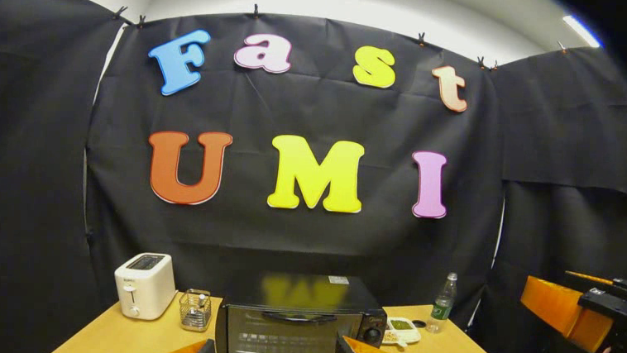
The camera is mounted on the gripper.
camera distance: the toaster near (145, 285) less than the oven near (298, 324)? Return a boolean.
false

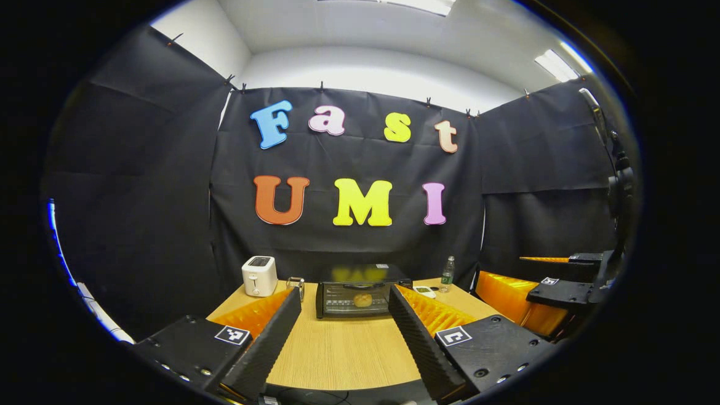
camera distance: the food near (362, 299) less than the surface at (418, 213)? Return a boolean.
true

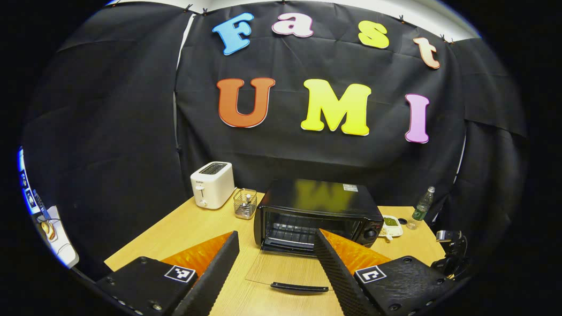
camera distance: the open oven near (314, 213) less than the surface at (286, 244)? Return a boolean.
true

